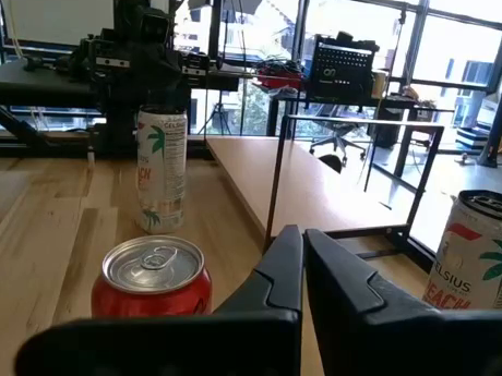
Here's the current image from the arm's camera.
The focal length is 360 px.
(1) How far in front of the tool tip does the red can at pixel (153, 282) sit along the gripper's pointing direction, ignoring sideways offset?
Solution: 5.4 centimeters.
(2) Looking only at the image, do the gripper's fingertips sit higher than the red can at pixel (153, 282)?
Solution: Yes.
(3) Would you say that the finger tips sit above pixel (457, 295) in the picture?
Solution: Yes.
